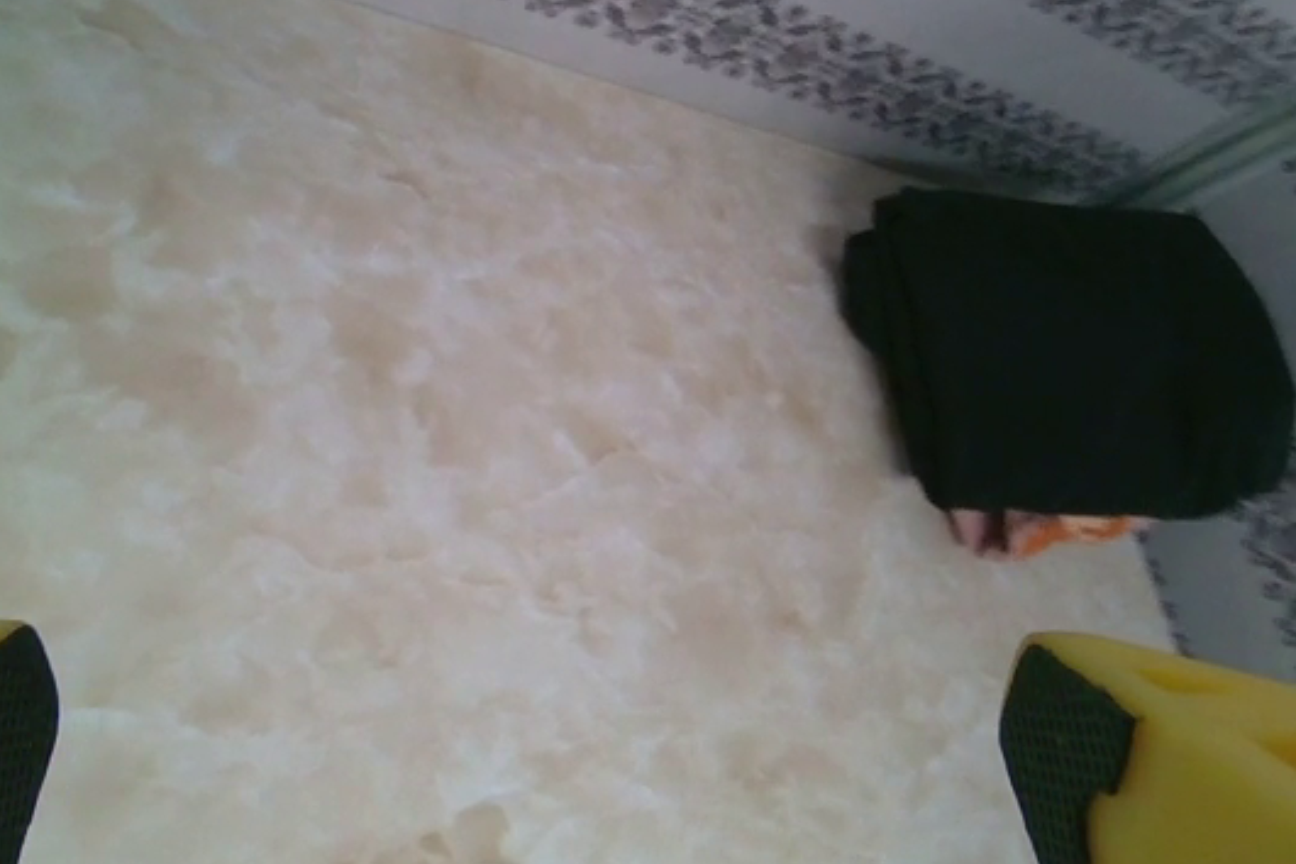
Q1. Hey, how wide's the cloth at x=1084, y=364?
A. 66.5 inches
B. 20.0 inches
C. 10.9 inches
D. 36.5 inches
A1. C. 10.9 inches

